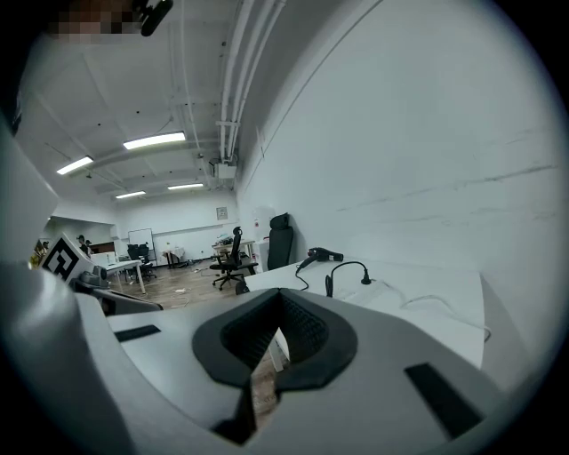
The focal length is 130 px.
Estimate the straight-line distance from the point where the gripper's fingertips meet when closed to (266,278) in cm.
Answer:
65.4

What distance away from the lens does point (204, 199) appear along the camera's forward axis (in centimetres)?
494.8

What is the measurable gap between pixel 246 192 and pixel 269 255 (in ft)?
7.546

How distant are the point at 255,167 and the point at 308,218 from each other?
5.740 ft

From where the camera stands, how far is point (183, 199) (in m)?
4.702

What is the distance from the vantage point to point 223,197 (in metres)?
5.173

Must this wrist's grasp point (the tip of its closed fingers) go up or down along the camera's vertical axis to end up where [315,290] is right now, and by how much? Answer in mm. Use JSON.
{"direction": "down", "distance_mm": 208}

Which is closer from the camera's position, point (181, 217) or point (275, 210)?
point (275, 210)

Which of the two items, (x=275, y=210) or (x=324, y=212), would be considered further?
(x=275, y=210)

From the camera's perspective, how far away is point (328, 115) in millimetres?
734

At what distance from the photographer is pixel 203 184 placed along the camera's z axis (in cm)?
431.5

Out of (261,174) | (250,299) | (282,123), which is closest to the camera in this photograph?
(250,299)

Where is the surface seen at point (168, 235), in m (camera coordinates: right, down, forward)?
(-4.673, 0.515, 4.523)

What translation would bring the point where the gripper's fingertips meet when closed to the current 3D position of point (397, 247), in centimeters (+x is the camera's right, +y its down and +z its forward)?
(53.3, 5.8, 39.7)

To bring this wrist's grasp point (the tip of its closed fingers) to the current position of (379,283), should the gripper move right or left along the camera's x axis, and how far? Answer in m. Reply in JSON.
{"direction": "right", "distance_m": 0.352}

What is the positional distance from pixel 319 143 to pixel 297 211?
64.0 centimetres

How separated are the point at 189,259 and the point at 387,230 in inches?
244.22

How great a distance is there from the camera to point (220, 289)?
2.292m

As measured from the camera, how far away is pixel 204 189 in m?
4.909

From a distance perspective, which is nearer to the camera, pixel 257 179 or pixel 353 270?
pixel 353 270

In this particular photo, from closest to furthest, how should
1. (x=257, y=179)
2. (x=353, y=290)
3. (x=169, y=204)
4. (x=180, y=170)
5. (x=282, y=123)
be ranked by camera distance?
(x=353, y=290), (x=282, y=123), (x=257, y=179), (x=180, y=170), (x=169, y=204)

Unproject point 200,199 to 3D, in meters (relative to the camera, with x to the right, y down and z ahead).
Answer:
(-3.321, -0.963, 4.899)

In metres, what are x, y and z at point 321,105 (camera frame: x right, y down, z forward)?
(0.275, -0.846, 0.762)

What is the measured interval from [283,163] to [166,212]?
222.62 inches

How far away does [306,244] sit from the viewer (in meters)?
1.225

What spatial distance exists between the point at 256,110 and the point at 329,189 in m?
2.221

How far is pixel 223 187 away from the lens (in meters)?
5.122
